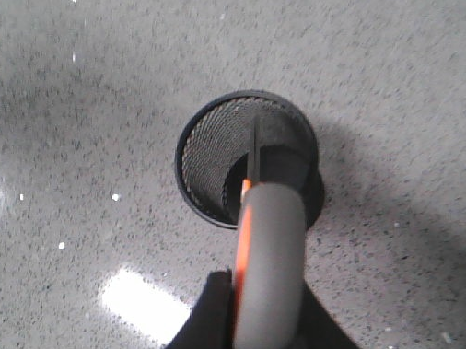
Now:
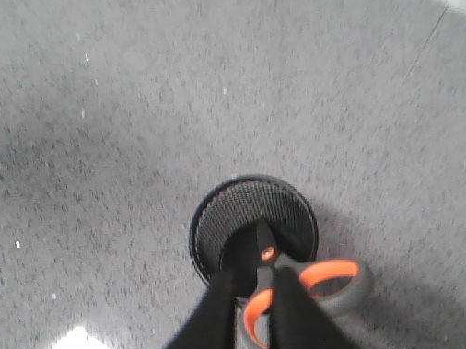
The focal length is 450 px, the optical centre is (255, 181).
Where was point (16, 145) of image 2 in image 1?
[10, 97]
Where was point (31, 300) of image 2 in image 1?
[40, 251]
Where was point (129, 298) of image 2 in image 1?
[136, 245]
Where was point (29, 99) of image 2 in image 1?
[19, 48]
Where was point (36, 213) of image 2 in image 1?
[36, 164]
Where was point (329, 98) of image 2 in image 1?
[340, 11]
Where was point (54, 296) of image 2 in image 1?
[62, 245]
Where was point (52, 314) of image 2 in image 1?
[59, 266]
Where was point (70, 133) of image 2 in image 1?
[63, 79]
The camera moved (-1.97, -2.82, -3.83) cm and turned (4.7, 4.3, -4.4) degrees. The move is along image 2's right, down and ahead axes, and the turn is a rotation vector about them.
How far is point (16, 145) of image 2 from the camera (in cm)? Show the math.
In image 1: (10, 97)
Lens distortion: small
With the camera's turn undone = (10, 97) rotated by (-4.7, -4.3, 4.4) degrees = (-26, 111)
Shift in x = -26 - 16 = -42 px
Pixels from centre = -26 - 255 = -281 px
Depth = (focal length × move right - pixels from centre × move ahead) / shift = (450 × (-1.97) - (-281) × (-3.83)) / (-42) = (-886.5 - 1076.23) / (-42) = -1962.73 / (-42) = 46.7 cm
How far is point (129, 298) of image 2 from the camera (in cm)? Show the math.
In image 1: (136, 245)
Lens distortion: small
With the camera's turn undone = (136, 245) rotated by (-4.7, -4.3, 4.4) degrees = (91, 274)
Shift in x = 91 - 129 = -38 px
Pixels from centre = 91 - 255 = -164 px
Depth = (focal length × move right - pixels from centre × move ahead) / shift = (450 × (-1.97) - (-164) × (-3.83)) / (-38) = (-886.5 - 628.12) / (-38) = -1514.62 / (-38) = 39.9 cm
